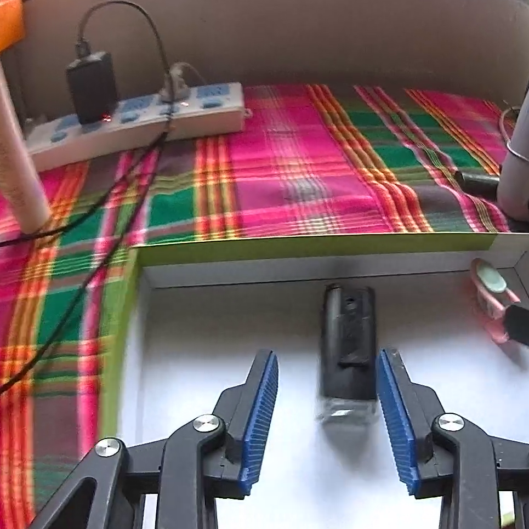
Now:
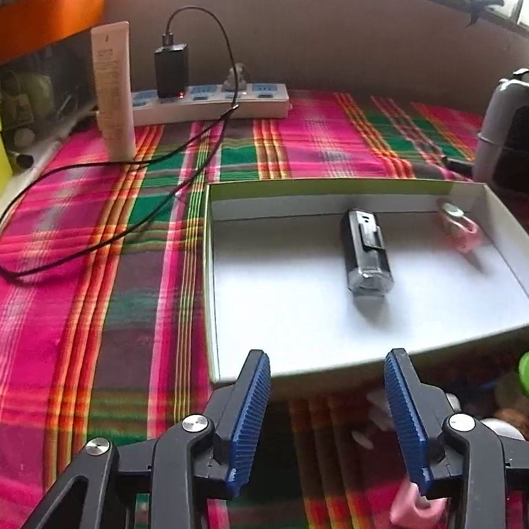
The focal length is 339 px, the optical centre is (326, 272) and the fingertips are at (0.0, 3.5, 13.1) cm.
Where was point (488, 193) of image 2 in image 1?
out of view
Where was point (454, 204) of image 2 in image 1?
[493, 266]
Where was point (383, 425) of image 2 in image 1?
out of view
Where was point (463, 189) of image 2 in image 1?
[505, 243]
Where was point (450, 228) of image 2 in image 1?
[485, 304]
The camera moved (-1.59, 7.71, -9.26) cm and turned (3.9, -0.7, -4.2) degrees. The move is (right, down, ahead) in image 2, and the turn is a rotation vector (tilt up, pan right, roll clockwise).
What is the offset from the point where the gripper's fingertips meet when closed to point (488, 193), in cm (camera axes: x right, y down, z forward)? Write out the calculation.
In image 1: out of view, so can't triangulate
Depth by eye ≈ 27.7 cm
Right of the camera ≈ 14.7 cm
Down from the camera ≈ -7.1 cm
From the fingertips = (right, down, depth) - fingertips = (14.7, -7.1, 27.7) - (0.0, 3.5, 13.1) = (14.7, -10.6, 14.6) cm
Would the fingertips close on that exact spot? no
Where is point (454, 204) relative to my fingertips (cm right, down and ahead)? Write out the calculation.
In image 1: (493, 266)
Lens distortion: large, but it has little effect on this depth
With the camera's turn undone = (493, 266) rotated by (-3.9, 0.7, 4.2) degrees = (498, 302)
Parallax in y = 302 - 204 = 98 px
Pixels from centre = 302 - 272 = 30 px
Depth = (focal length · move down - pixels from centre · move ahead) / parallax = (339 · 7.71 - 30 · (-9.26)) / 98 = (2613.69 - (-277.8)) / 98 = 2891.49 / 98 = 29.5 cm
Right of the camera ≈ 11.9 cm
Down from the camera ≈ -6.3 cm
From the fingertips = (right, down, depth) - fingertips = (11.9, -6.3, 29.5) - (0.0, 3.5, 13.1) = (11.9, -9.8, 16.4) cm
Would the fingertips close on that exact spot? no
